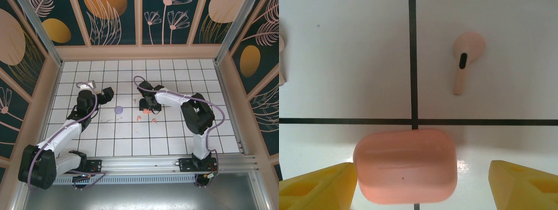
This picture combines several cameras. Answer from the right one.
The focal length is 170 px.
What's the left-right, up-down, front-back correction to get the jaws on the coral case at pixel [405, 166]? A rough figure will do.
left by 1 cm, up by 0 cm, forward by 0 cm

